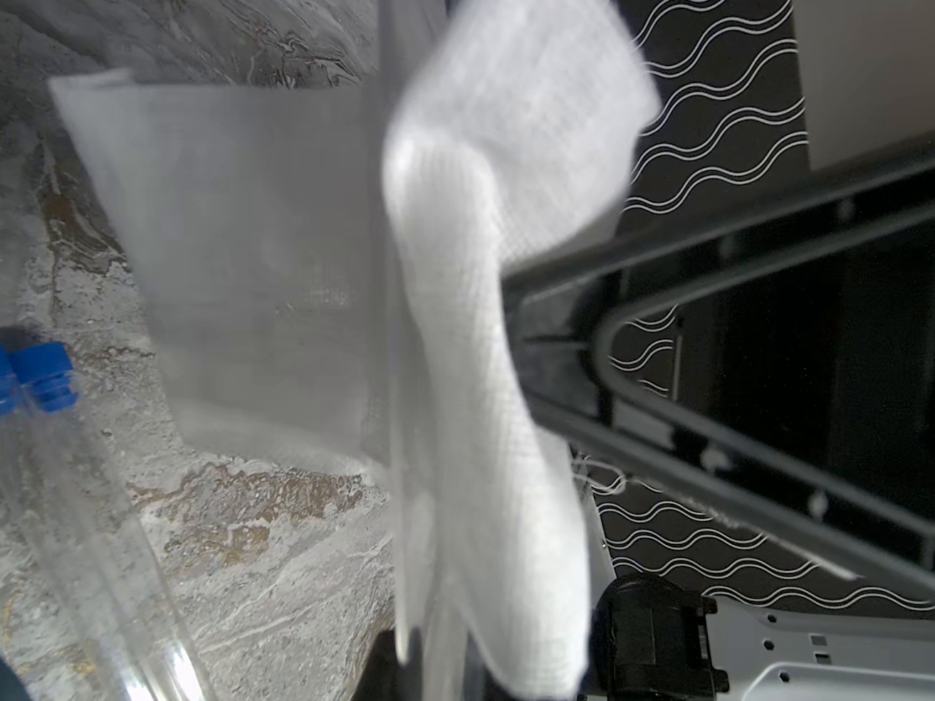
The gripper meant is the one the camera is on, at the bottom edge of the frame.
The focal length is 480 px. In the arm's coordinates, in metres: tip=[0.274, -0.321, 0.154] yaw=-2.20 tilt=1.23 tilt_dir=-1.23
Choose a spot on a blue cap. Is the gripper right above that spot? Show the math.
Blue cap: at (41, 366)
Going straight down, the gripper lands at: (95, 647)
Error right in the picture ≈ -0.044 m
Error up in the picture ≈ 0.078 m
Picture right, in the arm's axes = (cos(yaw), sin(yaw)) = (cos(-2.20), sin(-2.20)) = (-0.589, -0.808)
Picture up, in the arm's axes = (-sin(yaw), cos(yaw)) = (0.808, -0.589)
Move = error right × picture right + error up × picture up = -0.044 × (-0.589, -0.808) + 0.078 × (0.808, -0.589) = (0.089, -0.010) m
Target = tip + move = (0.274, -0.321) + (0.089, -0.010) = (0.363, -0.331) m
Length of the move = √(0.089² + (-0.010)²) = 0.090 m
Lined up (within 0.02 m)? 0.090 ≥ 0.02, so no
